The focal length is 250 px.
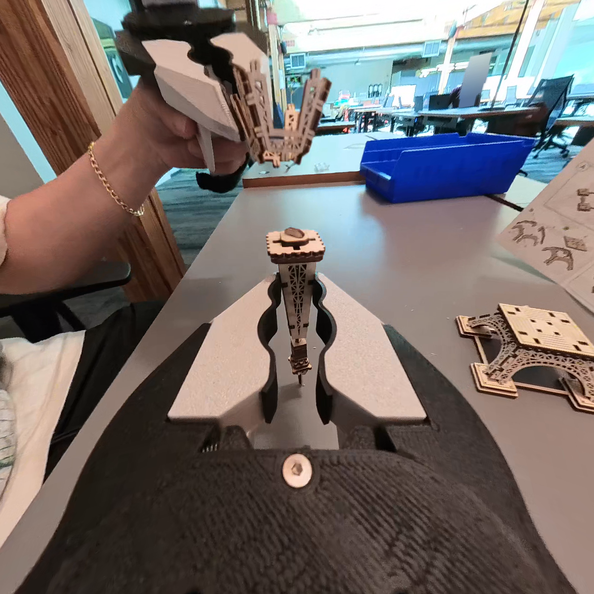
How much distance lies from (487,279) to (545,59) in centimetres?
703.6

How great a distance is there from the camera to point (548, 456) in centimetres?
15.4

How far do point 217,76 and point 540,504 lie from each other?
1.041 feet

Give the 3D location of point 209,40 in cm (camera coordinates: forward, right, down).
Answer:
(15.2, -5.4, -15.7)

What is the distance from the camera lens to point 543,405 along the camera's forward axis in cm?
17.9

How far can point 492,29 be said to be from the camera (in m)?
4.567

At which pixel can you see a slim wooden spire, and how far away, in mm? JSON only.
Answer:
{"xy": [295, 299], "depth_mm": 141}

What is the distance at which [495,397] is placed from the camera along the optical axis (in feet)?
0.609

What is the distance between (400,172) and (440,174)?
3.43 inches

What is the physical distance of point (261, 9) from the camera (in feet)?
15.472

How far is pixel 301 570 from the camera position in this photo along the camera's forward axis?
3.8 centimetres

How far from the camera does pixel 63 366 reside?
290 mm

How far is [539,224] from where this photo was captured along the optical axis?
0.985ft

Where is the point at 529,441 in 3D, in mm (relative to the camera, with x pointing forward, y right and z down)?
(161, 150, 93)

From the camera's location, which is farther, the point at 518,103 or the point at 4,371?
the point at 518,103

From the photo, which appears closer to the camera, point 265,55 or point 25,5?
point 265,55

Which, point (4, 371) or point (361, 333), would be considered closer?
point (361, 333)

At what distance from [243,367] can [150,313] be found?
1.104 feet
